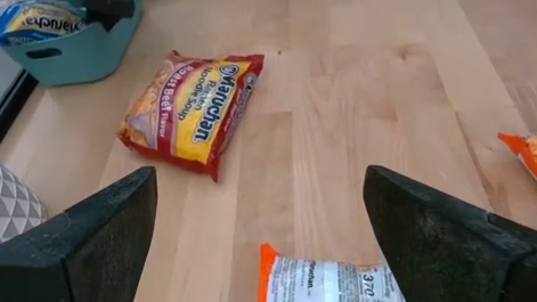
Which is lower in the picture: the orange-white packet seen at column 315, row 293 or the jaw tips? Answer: the orange-white packet seen at column 315, row 293
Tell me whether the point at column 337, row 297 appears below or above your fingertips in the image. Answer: below
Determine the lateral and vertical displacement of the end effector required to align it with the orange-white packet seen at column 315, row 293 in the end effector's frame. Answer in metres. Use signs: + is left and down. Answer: (-0.040, 0.114)
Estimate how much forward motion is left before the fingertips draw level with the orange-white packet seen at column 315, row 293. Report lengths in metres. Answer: 0.075
